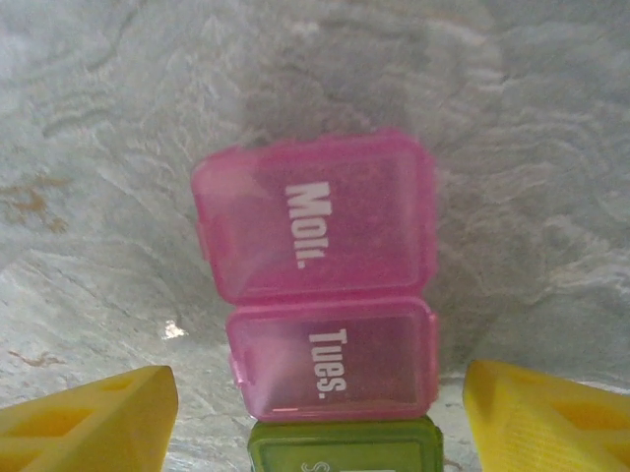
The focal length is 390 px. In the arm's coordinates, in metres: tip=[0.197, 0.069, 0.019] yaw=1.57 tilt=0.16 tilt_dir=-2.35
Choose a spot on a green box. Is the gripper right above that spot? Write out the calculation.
Green box: pixel (384, 446)
Where the gripper would land: (320, 381)
Offset right in the image ≈ 0.015 m
Offset up in the image ≈ -0.007 m
Image right, in the arm's axes = (cos(yaw), sin(yaw)) = (cos(1.57), sin(1.57)) = (0.001, 1.000)
Image up, in the arm's axes = (-sin(yaw), cos(yaw)) = (-1.000, 0.001)
Move = offset right × image right + offset up × image up = 0.015 × (0.001, 1.000) + (-0.007) × (-1.000, 0.001) = (0.007, 0.015) m
Target = tip + move = (0.197, 0.069) + (0.007, 0.015) = (0.204, 0.084) m
Distance to move = √(0.007² + 0.015²) = 0.017 m
Lined up (within 0.02 m)? 0.017 < 0.02, so yes
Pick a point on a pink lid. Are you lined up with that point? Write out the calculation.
Pink lid: pixel (338, 361)
Where the gripper would land: (320, 381)
Offset right in the image ≈ 0.005 m
Offset up in the image ≈ 0.014 m
Image right, in the arm's axes = (cos(yaw), sin(yaw)) = (cos(1.57), sin(1.57)) = (0.001, 1.000)
Image up, in the arm's axes = (-sin(yaw), cos(yaw)) = (-1.000, 0.001)
Move = offset right × image right + offset up × image up = 0.005 × (0.001, 1.000) + 0.014 × (-1.000, 0.001) = (-0.014, 0.005) m
Target = tip + move = (0.197, 0.069) + (-0.014, 0.005) = (0.183, 0.074) m
Distance to move = √((-0.014)² + 0.005²) = 0.015 m
Lined up (within 0.02 m)? 0.015 < 0.02, so yes
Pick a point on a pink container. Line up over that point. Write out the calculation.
Pink container: pixel (316, 230)
Where the gripper would land: (320, 381)
Offset right in the image ≈ 0.001 m
Offset up in the image ≈ 0.042 m
Image right, in the arm's axes = (cos(yaw), sin(yaw)) = (cos(1.57), sin(1.57)) = (0.001, 1.000)
Image up, in the arm's axes = (-sin(yaw), cos(yaw)) = (-1.000, 0.001)
Move = offset right × image right + offset up × image up = 0.001 × (0.001, 1.000) + 0.042 × (-1.000, 0.001) = (-0.042, 0.001) m
Target = tip + move = (0.197, 0.069) + (-0.042, 0.001) = (0.155, 0.070) m
Distance to move = √((-0.042)² + 0.001²) = 0.042 m
Lined up before the move (within 0.02 m)? 0.042 ≥ 0.02, so no
